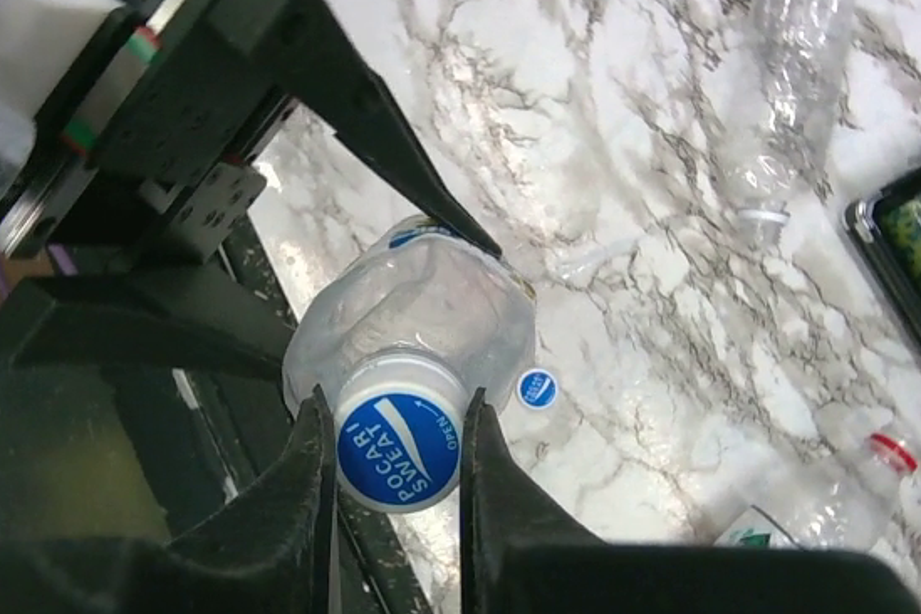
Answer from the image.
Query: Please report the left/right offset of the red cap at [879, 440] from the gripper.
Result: Right: 28.8 cm.
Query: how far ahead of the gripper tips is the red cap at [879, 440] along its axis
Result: 12.9 cm.
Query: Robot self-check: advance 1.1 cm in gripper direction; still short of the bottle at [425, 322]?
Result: Yep.
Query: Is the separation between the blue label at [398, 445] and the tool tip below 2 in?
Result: Yep.
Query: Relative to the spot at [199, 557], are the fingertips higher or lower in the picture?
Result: Higher.
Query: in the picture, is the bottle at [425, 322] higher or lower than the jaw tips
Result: Higher.
